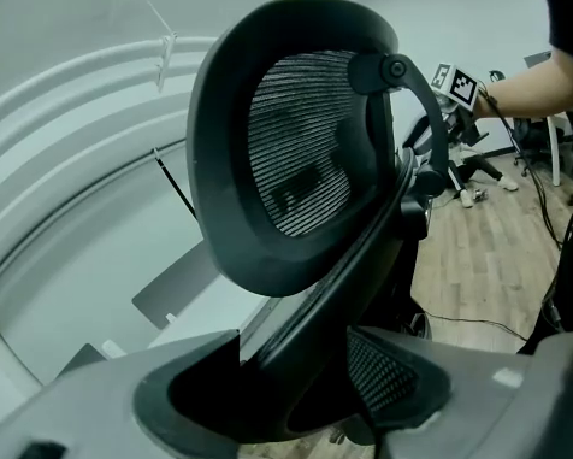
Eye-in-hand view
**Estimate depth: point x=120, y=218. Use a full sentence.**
The depth of point x=120, y=218 is 0.970 meters.

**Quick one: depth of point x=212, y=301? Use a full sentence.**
In camera coordinates, point x=212, y=301 has a depth of 0.829 meters.

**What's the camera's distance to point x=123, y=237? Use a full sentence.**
The camera's distance to point x=123, y=237 comes out to 0.966 meters.

